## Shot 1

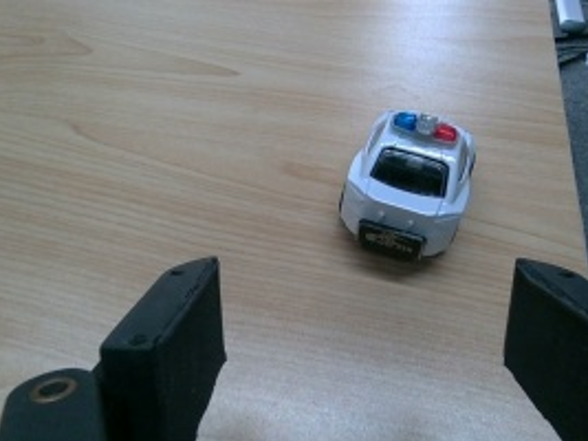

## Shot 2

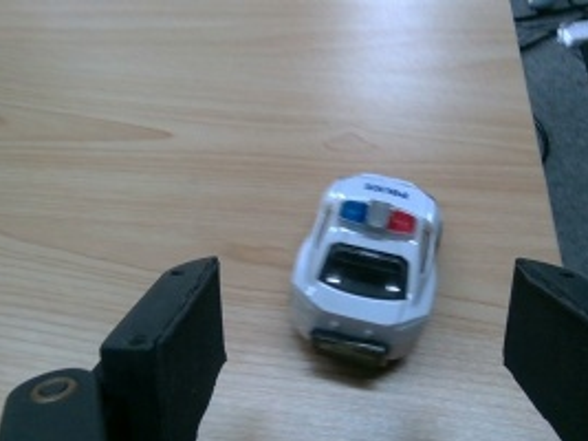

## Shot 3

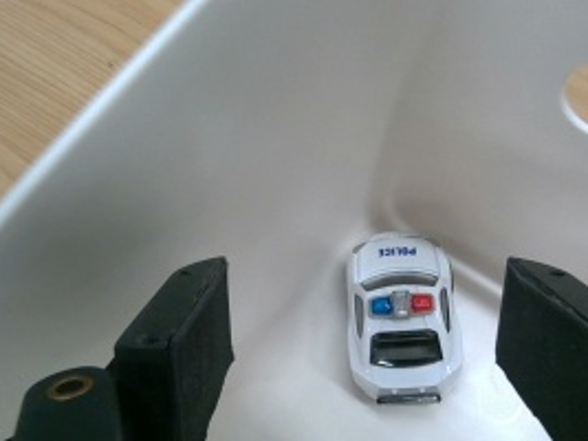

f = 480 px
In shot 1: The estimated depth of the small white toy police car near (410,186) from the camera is 151 mm.
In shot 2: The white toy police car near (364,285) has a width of 40 mm.
